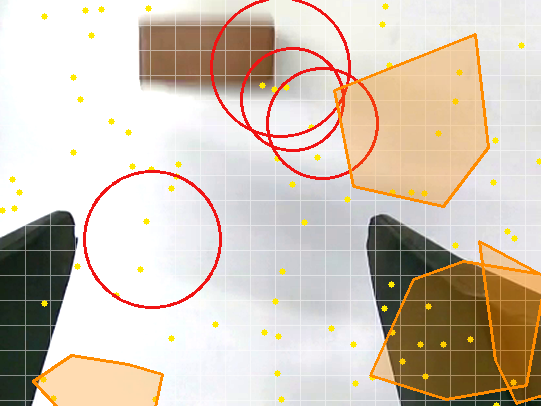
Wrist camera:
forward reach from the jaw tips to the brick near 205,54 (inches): 3.8
